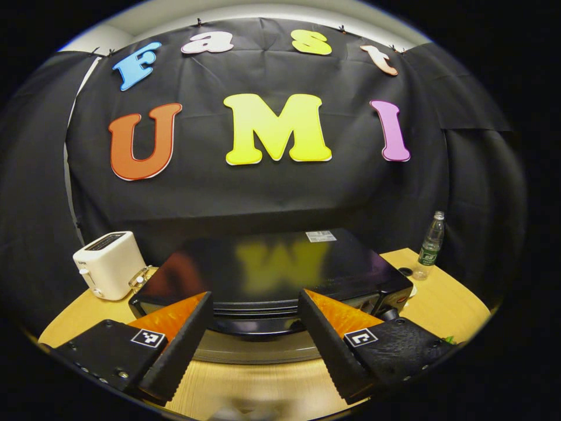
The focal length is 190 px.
Q1. Find the depth of the spot at pixel (122, 299). [inches]
A1. 11.0 inches or so.

Q2. Find the depth of the electric oven at pixel (272, 275). [inches]
A2. 7.5 inches or so.

Q3. Find the depth of the spot at pixel (200, 313). [inches]
A3. 3.8 inches or so.

Q4. Find the depth of the spot at pixel (254, 122). [inches]
A4. 19.3 inches or so.

Q5. Find the depth of the spot at pixel (201, 156). [inches]
A5. 18.6 inches or so.

Q6. Find the depth of the spot at pixel (203, 125). [inches]
A6. 18.2 inches or so.

Q7. Give me the direct distance from the spot at pixel (201, 156) to the spot at pixel (200, 313). [inches]
A7. My estimate is 19.0 inches.

